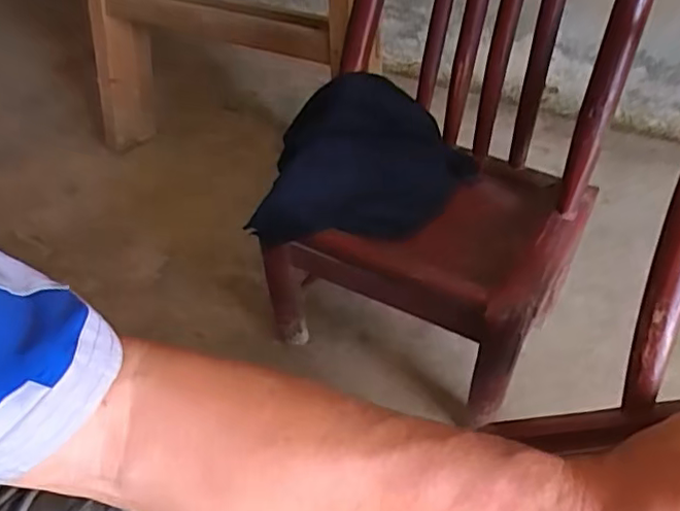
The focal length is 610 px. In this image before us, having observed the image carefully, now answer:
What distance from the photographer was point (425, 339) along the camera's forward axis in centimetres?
97.0

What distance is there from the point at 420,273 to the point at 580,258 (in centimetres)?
43.5

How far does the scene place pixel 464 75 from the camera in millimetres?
700

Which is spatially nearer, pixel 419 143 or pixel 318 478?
pixel 318 478

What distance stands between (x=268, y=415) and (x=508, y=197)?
1.858ft

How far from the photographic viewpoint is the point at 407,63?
1.291 metres

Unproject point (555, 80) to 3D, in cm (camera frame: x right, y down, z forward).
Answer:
(40.8, -33.0, 115.7)

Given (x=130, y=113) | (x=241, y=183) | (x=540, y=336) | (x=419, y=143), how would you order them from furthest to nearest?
(x=130, y=113) > (x=241, y=183) > (x=540, y=336) > (x=419, y=143)

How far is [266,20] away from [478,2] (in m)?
0.481

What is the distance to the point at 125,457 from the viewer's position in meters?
0.291

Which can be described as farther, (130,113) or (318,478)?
(130,113)

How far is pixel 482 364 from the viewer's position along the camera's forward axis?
70.0 cm

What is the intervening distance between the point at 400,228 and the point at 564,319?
0.364 meters

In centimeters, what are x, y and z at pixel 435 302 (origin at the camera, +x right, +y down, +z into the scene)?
(11.2, 5.5, 72.0)

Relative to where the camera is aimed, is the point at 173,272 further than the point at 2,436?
Yes

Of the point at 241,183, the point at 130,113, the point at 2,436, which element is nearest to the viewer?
the point at 2,436

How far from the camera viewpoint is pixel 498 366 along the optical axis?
0.684m

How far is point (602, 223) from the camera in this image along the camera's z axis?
1.054 metres

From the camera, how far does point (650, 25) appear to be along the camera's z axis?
3.344 feet

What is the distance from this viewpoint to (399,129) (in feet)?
2.583

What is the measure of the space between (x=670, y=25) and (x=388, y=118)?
58.4 cm

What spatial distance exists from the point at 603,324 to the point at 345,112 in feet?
1.762

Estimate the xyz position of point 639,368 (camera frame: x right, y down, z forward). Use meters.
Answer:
(0.272, 0.102, 0.556)
